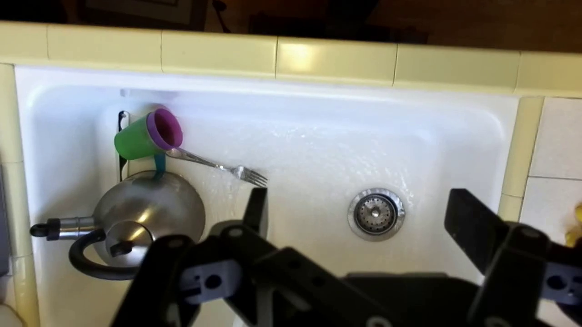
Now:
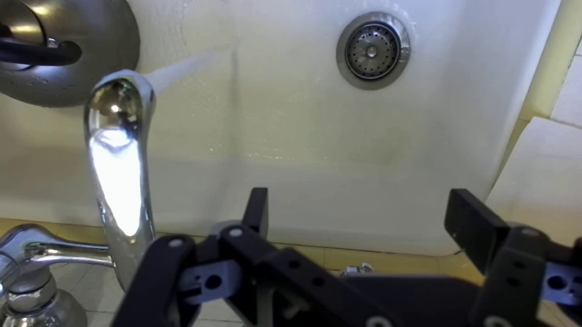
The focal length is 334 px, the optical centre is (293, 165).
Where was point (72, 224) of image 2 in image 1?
out of view
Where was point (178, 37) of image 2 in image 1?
[230, 209]
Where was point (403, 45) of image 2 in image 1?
[398, 207]
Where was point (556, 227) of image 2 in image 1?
out of view
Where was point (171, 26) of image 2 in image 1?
[225, 202]
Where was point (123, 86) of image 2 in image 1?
out of view
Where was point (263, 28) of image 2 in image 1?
[291, 200]
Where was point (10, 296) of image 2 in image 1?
out of view
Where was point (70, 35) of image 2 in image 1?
[163, 228]
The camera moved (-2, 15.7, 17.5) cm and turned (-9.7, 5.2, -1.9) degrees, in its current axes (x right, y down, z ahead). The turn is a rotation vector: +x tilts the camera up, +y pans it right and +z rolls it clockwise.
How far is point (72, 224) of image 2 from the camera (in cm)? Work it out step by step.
Same point in image 1: out of view, so can't triangulate
Depth ≈ 41.5 cm
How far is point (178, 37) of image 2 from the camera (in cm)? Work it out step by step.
Same point in image 1: (230, 209)
Lens distortion: small
Without the rotation = (230, 209) rotated by (9.7, -5.2, 1.9) degrees = (198, 150)
Parallax in y = 150 − 37 = 113 px
Pixels from centre = 150 − 165 = -15 px
Depth = (focal length × move down − pixels from centre × move ahead) / parallax = (334 × 15.7 − (-15) × 17.5) / 113 = (5243.8 − (-262.5)) / 113 = 5506.3 / 113 = 48.7 cm
